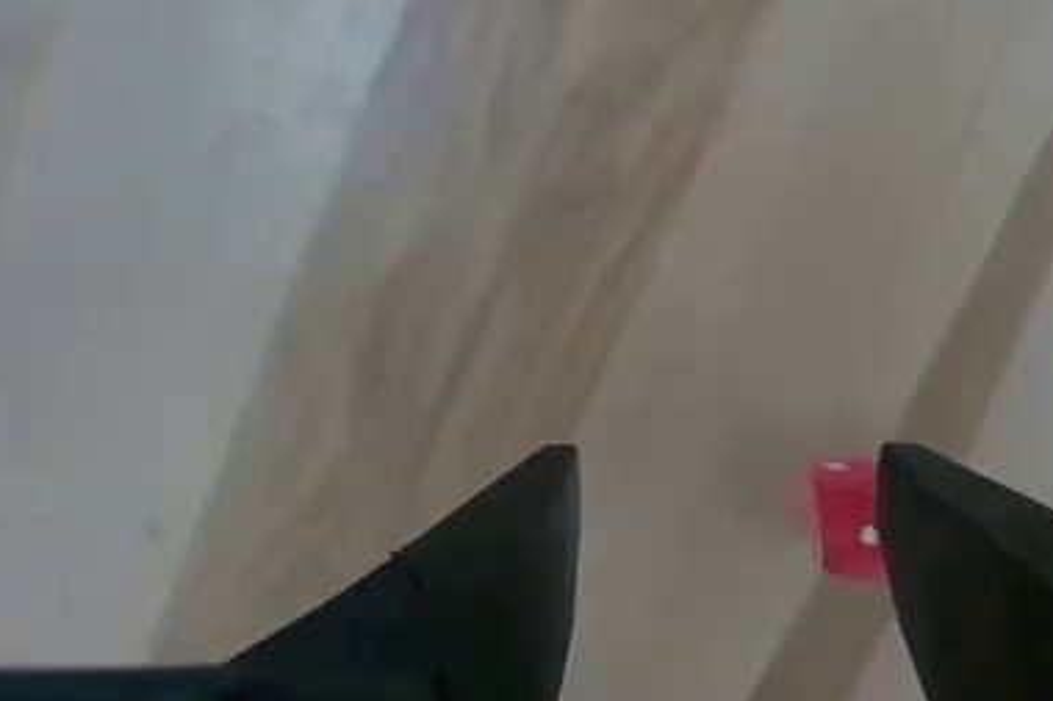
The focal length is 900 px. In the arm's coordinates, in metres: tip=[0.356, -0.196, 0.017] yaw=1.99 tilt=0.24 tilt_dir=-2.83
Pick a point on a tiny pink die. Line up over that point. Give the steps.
Tiny pink die: pixel (843, 516)
Spot straight below the gripper: (721, 435)
Gap right in the picture ≈ 0.018 m
Gap up in the picture ≈ -0.013 m
Picture right, in the arm's axes = (cos(yaw), sin(yaw)) = (cos(1.99), sin(1.99)) = (-0.407, 0.913)
Picture up, in the arm's axes = (-sin(yaw), cos(yaw)) = (-0.913, -0.407)
Move = gap right × picture right + gap up × picture up = 0.018 × (-0.407, 0.913) + (-0.013) × (-0.913, -0.407) = (0.005, 0.022) m
Goal = tip + move = (0.356, -0.196) + (0.005, 0.022) = (0.361, -0.174) m
Length of the move = √(0.005² + 0.022²) = 0.023 m
Lined up already (within 0.02 m)? 0.023 ≥ 0.02, so no
